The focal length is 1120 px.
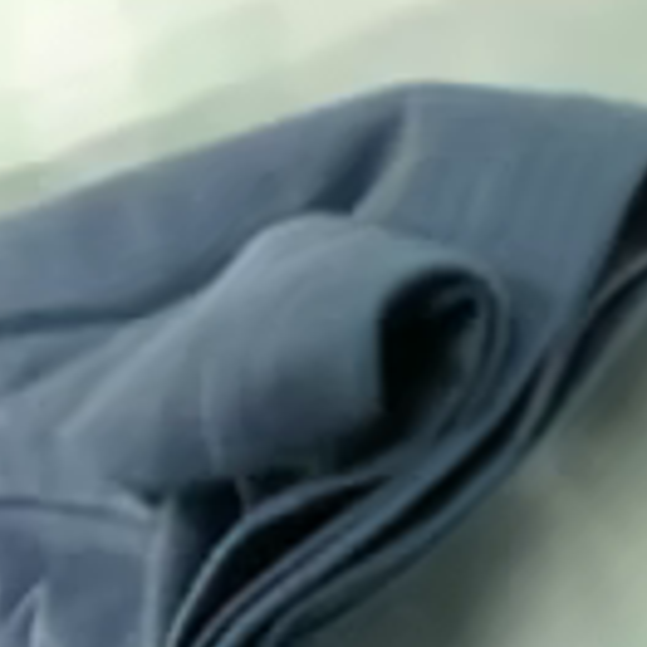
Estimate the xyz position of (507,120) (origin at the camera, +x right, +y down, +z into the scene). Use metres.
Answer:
(0.024, -0.027, 0.160)

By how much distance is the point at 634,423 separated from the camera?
16.7 cm

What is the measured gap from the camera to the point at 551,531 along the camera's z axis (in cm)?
18.1

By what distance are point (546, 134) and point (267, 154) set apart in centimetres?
5.1

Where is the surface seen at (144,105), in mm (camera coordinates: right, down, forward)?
(-35, -42, 221)

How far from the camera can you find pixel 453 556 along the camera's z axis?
193 mm

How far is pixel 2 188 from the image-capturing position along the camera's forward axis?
0.260 meters

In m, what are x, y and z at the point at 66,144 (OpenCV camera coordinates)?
(-0.055, -0.038, 0.240)

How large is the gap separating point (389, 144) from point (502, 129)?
0.019 metres

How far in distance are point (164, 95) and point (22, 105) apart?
0.048m

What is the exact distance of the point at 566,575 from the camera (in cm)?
18.1

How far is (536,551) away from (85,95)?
0.127m

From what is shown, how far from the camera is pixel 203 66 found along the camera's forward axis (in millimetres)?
208

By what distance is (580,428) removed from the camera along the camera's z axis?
0.567ft

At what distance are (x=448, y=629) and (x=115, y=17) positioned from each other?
131 millimetres

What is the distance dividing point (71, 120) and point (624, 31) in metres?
0.123

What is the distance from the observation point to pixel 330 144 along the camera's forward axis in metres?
0.180

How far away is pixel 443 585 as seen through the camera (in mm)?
196
